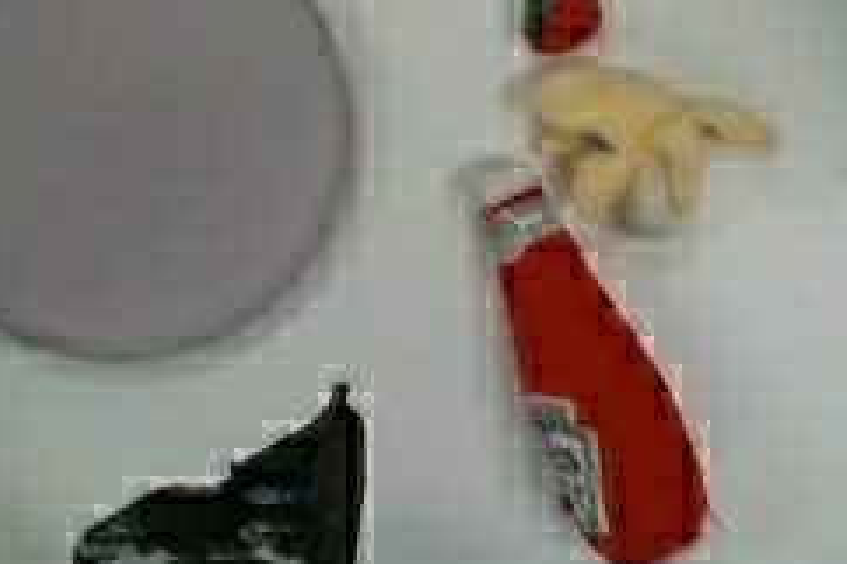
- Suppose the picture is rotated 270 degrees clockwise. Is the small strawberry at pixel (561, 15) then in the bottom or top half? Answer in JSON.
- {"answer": "top"}
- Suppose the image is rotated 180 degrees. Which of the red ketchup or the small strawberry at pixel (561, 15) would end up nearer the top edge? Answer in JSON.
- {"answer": "the red ketchup"}
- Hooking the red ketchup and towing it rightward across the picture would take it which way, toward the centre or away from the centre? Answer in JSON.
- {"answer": "away from the centre"}
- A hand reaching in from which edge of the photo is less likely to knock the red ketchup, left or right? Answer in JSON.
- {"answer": "left"}
